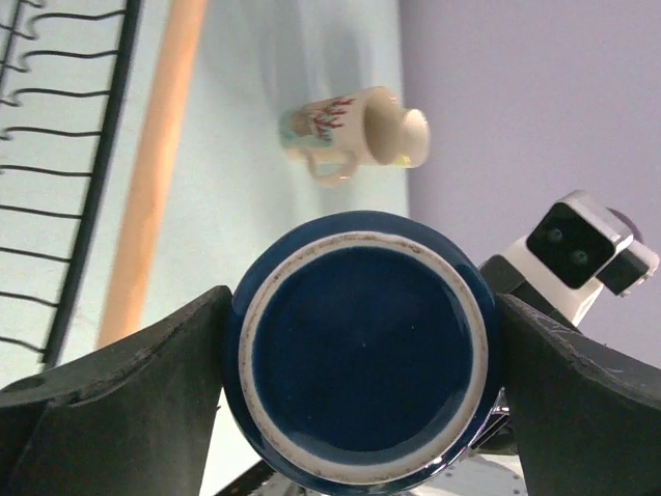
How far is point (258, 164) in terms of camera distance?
56.9cm

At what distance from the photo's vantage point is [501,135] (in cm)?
76.8

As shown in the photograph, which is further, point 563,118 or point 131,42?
point 563,118

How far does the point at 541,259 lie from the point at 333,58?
1.706ft

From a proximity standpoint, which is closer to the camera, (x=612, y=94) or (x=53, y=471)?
(x=53, y=471)

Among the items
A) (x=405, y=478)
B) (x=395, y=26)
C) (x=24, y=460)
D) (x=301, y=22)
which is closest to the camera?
(x=24, y=460)

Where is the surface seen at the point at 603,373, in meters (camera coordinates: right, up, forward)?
(0.050, -0.023, 0.076)

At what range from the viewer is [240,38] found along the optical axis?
53.6cm

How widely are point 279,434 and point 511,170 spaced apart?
751 mm

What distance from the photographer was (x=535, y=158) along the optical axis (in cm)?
74.0

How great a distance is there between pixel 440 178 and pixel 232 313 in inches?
31.02

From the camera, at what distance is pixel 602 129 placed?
2.185ft

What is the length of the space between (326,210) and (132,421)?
59.8cm

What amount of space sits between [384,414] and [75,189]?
1.250 ft

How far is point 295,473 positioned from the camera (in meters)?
0.125

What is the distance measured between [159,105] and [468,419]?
0.743ft

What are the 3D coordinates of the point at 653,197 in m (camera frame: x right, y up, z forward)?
(0.498, 0.078, 0.640)

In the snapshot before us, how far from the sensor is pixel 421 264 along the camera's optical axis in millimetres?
124

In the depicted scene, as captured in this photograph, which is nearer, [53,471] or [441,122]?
[53,471]

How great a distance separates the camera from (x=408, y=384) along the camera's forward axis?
0.422ft

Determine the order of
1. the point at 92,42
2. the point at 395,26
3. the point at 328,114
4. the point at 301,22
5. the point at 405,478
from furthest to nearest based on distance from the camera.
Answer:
the point at 395,26 → the point at 301,22 → the point at 328,114 → the point at 92,42 → the point at 405,478

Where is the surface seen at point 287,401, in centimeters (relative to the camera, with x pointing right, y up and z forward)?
(-1.2, -4.4, 12.8)

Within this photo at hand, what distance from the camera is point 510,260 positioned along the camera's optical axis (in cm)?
25.5
